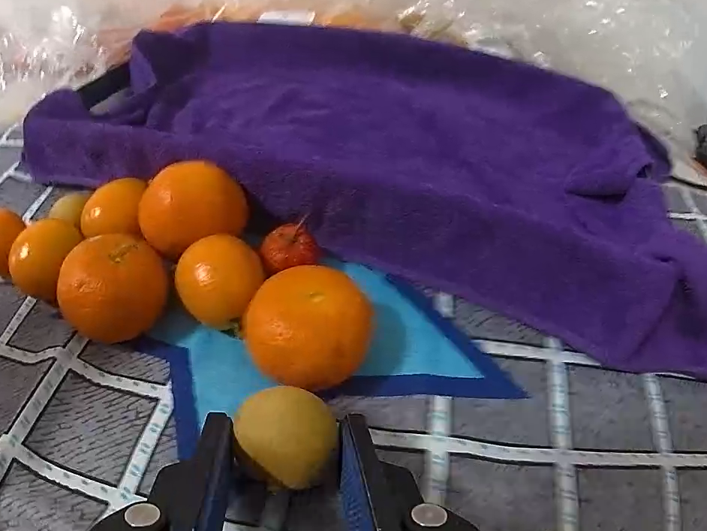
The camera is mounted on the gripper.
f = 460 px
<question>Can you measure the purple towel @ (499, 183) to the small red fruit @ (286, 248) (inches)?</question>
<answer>4.6 inches</answer>
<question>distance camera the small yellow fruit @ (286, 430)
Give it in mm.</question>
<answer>108 millimeters</answer>
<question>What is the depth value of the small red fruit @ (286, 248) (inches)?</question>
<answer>6.4 inches</answer>
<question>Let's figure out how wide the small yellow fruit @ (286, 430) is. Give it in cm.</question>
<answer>2.5 centimeters</answer>
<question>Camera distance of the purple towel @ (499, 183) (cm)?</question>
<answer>20.1 centimeters</answer>
